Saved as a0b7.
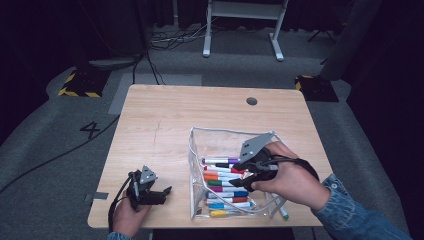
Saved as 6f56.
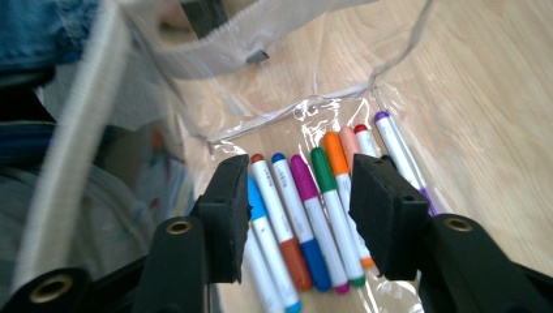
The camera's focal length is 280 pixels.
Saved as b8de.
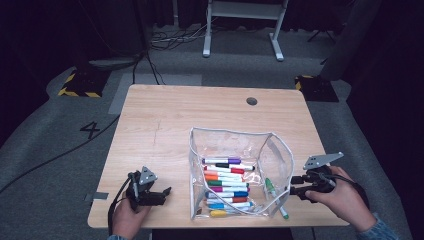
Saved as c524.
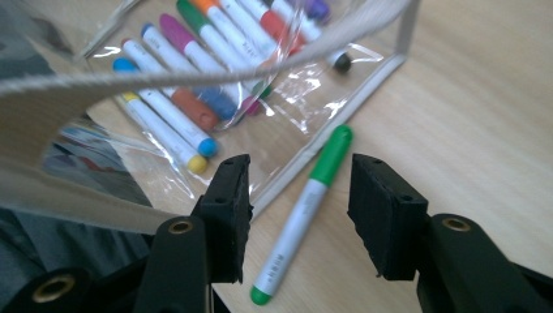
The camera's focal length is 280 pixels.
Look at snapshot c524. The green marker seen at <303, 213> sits 19.0 cm from the camera.
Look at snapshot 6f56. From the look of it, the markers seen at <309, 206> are 26.6 cm from the camera.
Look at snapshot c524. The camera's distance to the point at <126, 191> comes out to 23.0 cm.
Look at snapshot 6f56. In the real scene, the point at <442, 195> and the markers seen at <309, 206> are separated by 13.9 cm, point to point.
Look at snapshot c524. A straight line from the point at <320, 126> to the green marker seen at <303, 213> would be 7.0 cm long.
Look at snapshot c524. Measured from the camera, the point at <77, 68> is 27.6 cm away.
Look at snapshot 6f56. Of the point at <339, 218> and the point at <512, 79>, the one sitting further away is the point at <512, 79>.
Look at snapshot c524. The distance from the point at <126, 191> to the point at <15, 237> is 10.2 cm.
